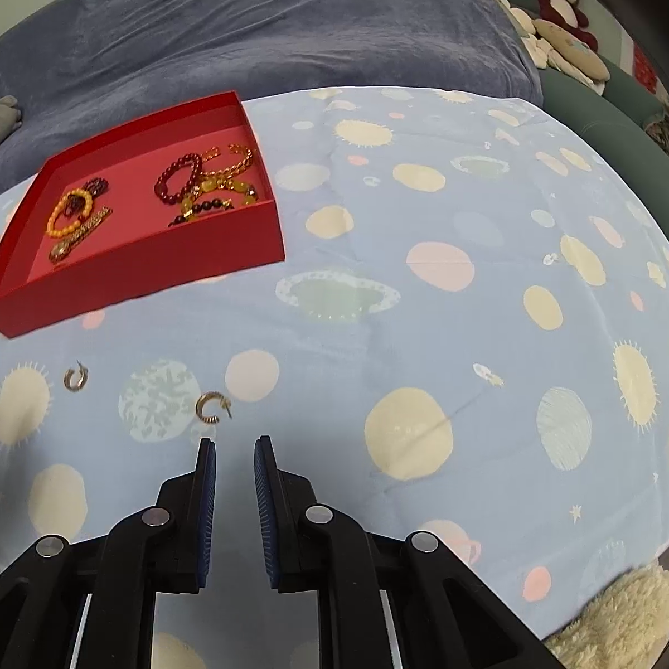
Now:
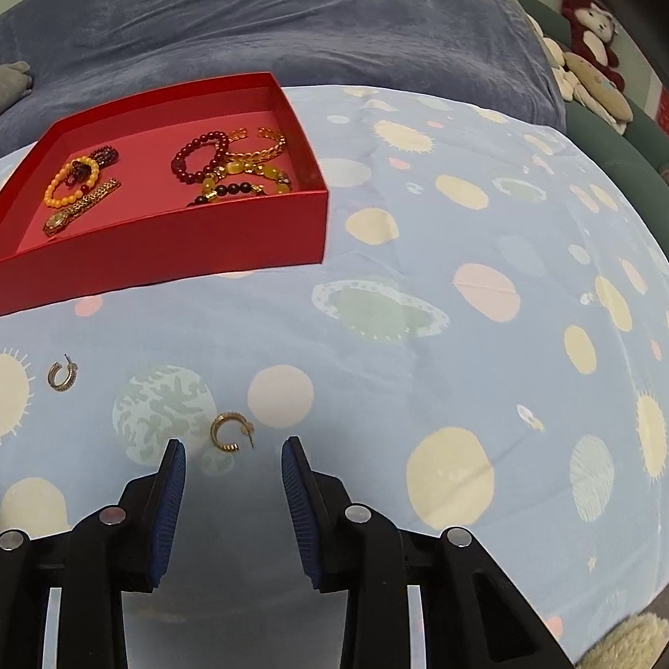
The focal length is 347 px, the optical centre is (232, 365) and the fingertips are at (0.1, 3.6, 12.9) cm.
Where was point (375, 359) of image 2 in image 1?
[332, 337]
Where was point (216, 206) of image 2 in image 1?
[192, 223]
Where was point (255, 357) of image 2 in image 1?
[230, 346]
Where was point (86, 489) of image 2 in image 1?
[100, 469]
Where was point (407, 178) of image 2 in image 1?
[365, 173]
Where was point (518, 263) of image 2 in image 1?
[474, 236]
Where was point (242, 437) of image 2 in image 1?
[221, 411]
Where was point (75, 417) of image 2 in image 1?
[88, 411]
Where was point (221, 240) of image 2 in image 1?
[195, 253]
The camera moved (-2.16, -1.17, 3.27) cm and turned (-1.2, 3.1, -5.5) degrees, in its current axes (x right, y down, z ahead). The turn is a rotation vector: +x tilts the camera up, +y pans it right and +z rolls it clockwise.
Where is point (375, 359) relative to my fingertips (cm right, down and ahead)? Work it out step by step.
Match in image 1: (332, 337)
Lens distortion: too large to triangulate
Depth: about 15.4 cm
Right of the camera: about 6.8 cm
Down from the camera: about -0.3 cm
From the fingertips = (right, down, depth) - fingertips = (6.8, -0.3, 15.4) - (0.1, 3.6, 12.9) = (6.7, -3.9, 2.5) cm
Between the fingers? no
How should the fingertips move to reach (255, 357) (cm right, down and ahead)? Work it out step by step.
Match in image 1: (230, 346)
Lens distortion: small
With the camera's turn undone = (230, 346) rotated by (1.2, -3.1, 5.5) degrees = (213, 338)
Parallax in x = 213 - 255 = -42 px
Pixels from centre = 213 - 232 = -19 px
Depth = (focal length * move right - pixels from centre * move ahead) / parallax = (347 * (-2.16) - (-19) * 3.27) / (-42) = (-749.52 - (-62.13)) / (-42) = -687.39 / (-42) = 16.4 cm
Right of the camera = (x - centre x) * depth / focal length = (255 - 232) * 16.4 / 347 = 1.1 cm
Down from the camera = (y - centre y) * depth / focal length = (357 - 365) * 16.4 / 347 = -0.4 cm
From the fingertips = (right, down, depth) - fingertips = (1.1, -0.4, 16.4) - (0.1, 3.6, 12.9) = (1.0, -4.0, 3.5) cm
Between the fingers? no
